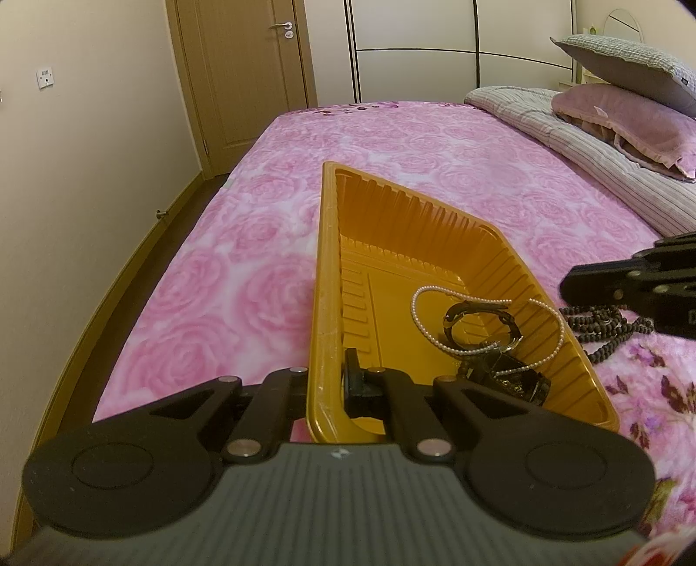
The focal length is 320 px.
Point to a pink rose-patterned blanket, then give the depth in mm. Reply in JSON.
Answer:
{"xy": [209, 279], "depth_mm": 346}

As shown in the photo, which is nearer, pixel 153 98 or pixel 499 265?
pixel 499 265

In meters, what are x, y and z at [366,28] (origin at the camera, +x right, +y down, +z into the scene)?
(0.168, -1.567, 1.607)

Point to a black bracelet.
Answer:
[474, 320]

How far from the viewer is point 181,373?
244 millimetres

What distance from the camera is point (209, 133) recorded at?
197.1cm

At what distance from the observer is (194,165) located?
1999 mm

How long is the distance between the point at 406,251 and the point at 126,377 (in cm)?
30.1

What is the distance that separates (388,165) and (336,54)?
1585mm

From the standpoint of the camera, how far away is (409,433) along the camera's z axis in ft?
0.206

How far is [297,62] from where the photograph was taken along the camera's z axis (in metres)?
1.710

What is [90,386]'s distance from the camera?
872mm

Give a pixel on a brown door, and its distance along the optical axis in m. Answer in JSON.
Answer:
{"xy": [248, 74], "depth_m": 1.735}

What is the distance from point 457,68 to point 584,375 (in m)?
2.265

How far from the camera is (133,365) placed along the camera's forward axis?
252mm

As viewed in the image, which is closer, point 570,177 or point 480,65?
point 570,177

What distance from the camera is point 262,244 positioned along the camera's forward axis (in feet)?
1.311

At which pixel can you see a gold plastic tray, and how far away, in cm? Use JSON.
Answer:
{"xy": [392, 244], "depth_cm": 32.1}

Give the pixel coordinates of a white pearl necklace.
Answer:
[418,323]

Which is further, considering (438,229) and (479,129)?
(479,129)

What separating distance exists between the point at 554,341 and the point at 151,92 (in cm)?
203.1

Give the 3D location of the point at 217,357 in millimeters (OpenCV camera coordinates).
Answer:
(-105, 69, 257)
